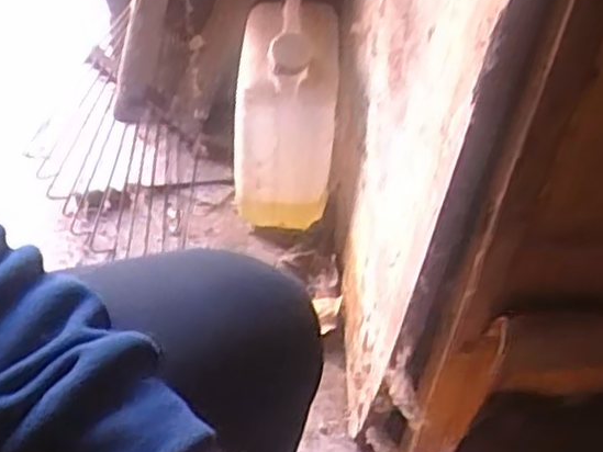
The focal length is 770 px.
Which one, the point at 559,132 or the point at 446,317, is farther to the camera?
the point at 446,317

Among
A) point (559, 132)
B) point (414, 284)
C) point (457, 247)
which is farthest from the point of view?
point (414, 284)

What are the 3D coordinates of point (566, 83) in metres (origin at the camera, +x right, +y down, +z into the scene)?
(0.146, -0.078, 0.469)

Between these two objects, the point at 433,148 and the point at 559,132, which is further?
the point at 433,148

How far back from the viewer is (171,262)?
0.41 metres

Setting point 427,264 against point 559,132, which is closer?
point 559,132

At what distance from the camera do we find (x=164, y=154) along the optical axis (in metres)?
1.04

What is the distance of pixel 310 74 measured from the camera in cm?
93.1

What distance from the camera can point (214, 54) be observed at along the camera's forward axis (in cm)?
100.2

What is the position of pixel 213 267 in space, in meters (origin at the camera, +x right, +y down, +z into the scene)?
(-0.048, 0.022, 0.411)

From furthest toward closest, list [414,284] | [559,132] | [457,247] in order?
[414,284]
[457,247]
[559,132]

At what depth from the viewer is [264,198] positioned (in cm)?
102.2

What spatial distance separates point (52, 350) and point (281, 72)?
65.3 centimetres

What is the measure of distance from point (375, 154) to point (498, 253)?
0.903 feet

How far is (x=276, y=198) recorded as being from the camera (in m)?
1.02

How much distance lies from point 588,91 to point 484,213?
0.11 meters

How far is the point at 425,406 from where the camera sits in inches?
27.94

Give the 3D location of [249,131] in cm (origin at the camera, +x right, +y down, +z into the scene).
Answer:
(-6.5, -11.3, 94.9)

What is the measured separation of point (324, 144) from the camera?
3.138 ft

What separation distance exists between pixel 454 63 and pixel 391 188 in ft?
0.66

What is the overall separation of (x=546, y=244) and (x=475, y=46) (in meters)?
0.14

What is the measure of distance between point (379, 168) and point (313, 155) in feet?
0.65

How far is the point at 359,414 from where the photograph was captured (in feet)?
2.78
